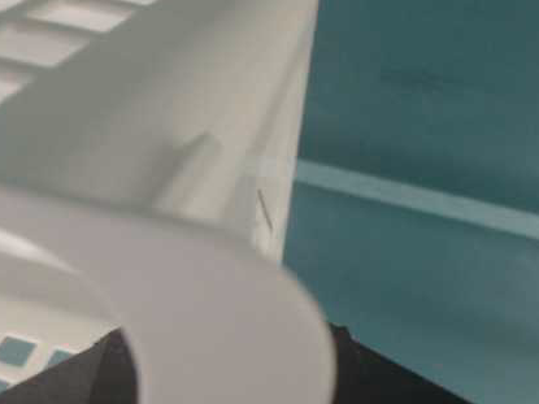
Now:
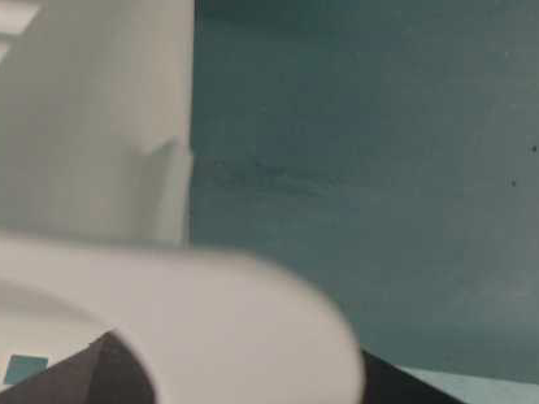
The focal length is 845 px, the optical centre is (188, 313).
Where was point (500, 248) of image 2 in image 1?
out of view
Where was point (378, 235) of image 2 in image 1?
[493, 118]
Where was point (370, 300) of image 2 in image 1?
[485, 158]
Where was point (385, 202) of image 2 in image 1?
[498, 97]
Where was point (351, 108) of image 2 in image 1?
[484, 43]
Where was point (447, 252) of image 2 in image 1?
[530, 131]
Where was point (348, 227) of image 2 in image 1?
[477, 112]
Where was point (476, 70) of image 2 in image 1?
out of view
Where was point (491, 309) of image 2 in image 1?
out of view
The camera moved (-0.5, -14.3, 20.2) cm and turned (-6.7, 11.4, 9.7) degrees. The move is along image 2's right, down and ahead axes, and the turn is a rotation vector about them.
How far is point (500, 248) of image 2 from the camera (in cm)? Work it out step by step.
In image 1: out of view, so can't triangulate
Depth ≈ 22.0 cm
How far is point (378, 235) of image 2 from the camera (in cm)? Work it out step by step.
In image 1: (493, 118)
Lens distortion: small
With the camera's turn undone = (493, 118) rotated by (6.7, -11.4, -9.7) degrees = (277, -12)
Parallax in y = -12 − 235 = -247 px
Pixels from centre = -12 − 313 = -325 px
Depth = (focal length × move down − pixels from centre × move ahead) ÷ parallax = (845 × (-14.3) − (-325) × 20.2) ÷ (-247) = (-12083.5 − (-6565)) ÷ (-247) = -5518.5 ÷ (-247) = 22.3 cm
